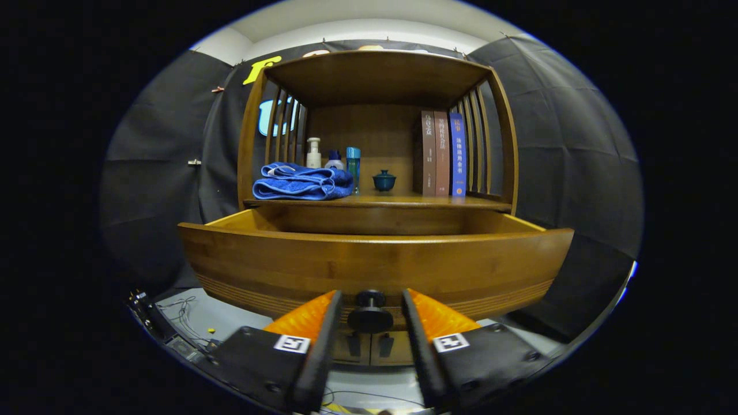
the depth at the point at <392, 281>?
Around 15.2cm
the depth at the point at <310, 108>?
Around 56.8cm
the depth at the point at <337, 171>?
Around 35.4cm
the depth at the point at <296, 263>?
Around 15.1cm
the depth at the point at <295, 168>?
Around 40.8cm
the depth at the point at <361, 320>?
Around 12.5cm
Can you estimate how far the point at <501, 106> is from the point at <296, 263>?
Around 46.4cm
What distance is the point at <501, 106> from the camera at?
Around 25.7cm
